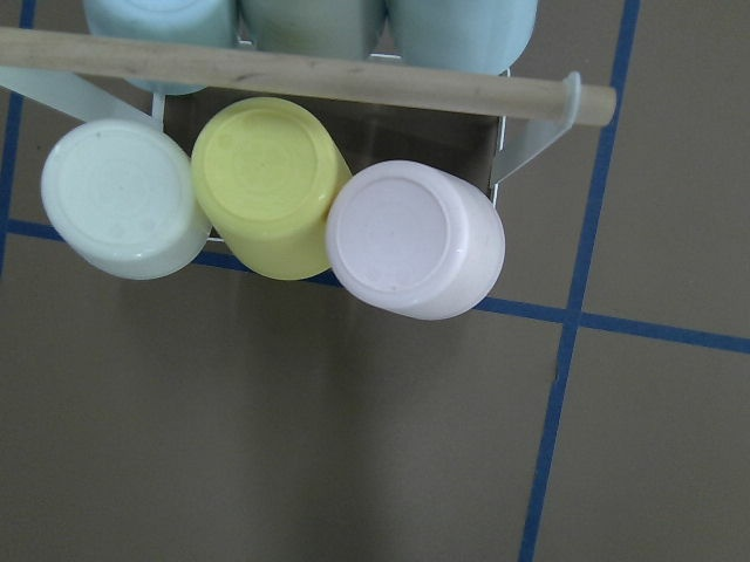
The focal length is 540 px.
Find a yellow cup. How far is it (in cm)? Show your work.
Position in the image: (270, 166)
Edge pixels: (216, 228), (337, 148)
Span in the image = sqrt((337 - 216)**2 + (228 - 148)**2) = 145 px
Real span ~ 5.7 cm
Distance from the camera = focal length * real span / span in the image = 540 * 5.7 / 145 = 21.2 cm
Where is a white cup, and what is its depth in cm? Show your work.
Position in the image: (415, 237)
Edge pixels: (392, 310), (439, 170)
Span in the image = sqrt((439 - 392)**2 + (310 - 170)**2) = 148 px
Real span ~ 5.6 cm
Distance from the camera = focal length * real span / span in the image = 540 * 5.6 / 148 = 20.4 cm
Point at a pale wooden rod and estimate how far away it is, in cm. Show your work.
Position in the image: (270, 73)
Edge pixels: (280, 94), (284, 55)
Span in the image = sqrt((284 - 280)**2 + (94 - 55)**2) = 39 px
Real span ~ 1.3 cm
Distance from the camera = focal length * real span / span in the image = 540 * 1.3 / 39 = 18.0 cm
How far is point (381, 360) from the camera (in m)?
0.371
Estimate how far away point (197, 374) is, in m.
0.377
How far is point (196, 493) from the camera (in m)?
0.382
